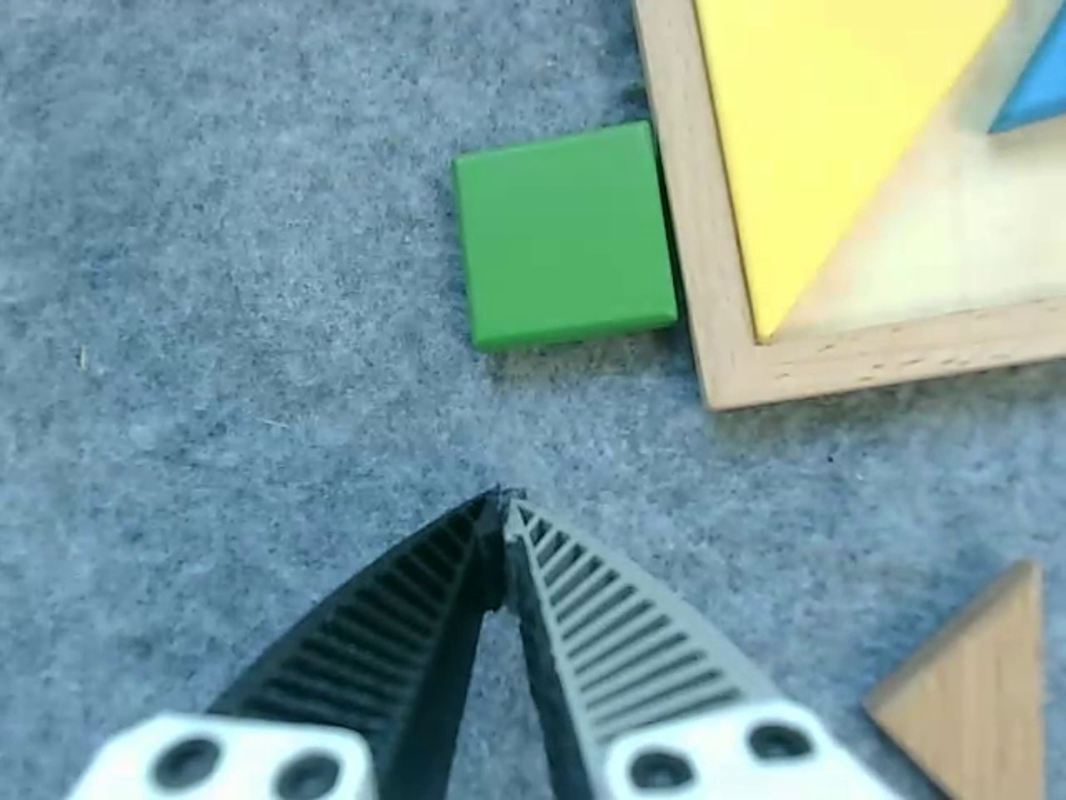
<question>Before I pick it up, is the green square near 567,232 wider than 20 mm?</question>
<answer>yes</answer>
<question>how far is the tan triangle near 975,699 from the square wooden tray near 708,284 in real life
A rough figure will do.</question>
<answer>Estimated: 75 mm.</answer>
